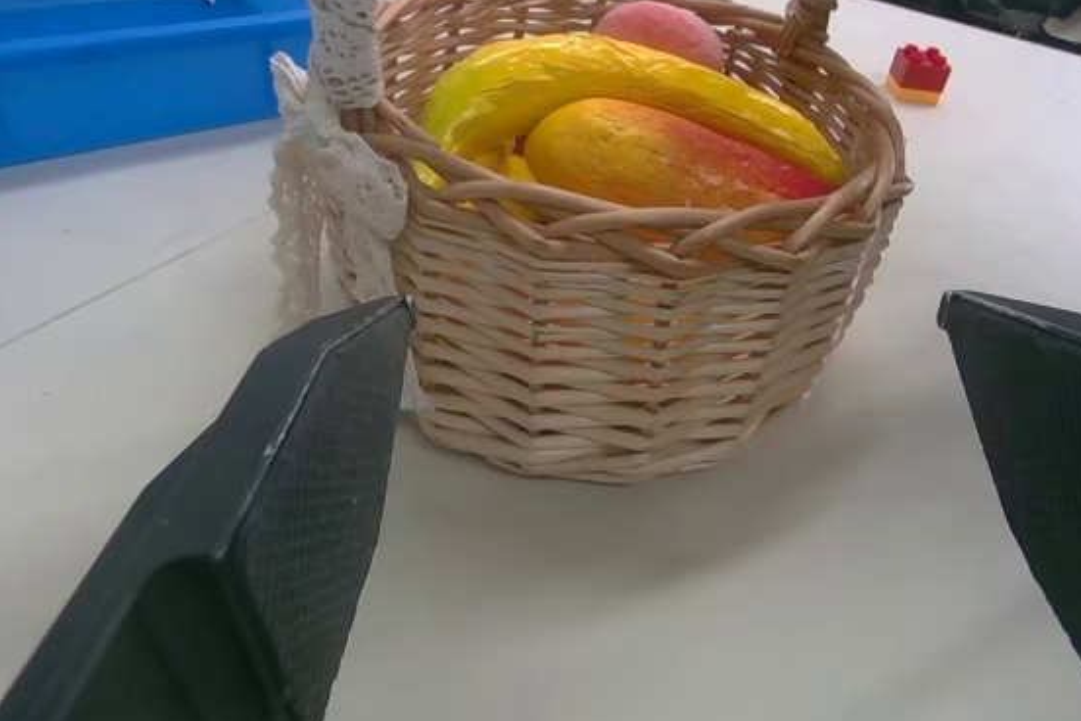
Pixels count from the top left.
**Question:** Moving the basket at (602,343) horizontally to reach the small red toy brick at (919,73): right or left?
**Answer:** right

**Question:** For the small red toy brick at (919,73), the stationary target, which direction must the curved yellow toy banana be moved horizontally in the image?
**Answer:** right

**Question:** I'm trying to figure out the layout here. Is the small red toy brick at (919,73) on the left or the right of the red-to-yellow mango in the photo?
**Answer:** right

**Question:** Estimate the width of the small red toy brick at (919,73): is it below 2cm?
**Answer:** nope

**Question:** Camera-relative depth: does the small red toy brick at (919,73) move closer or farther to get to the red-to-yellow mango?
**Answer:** closer

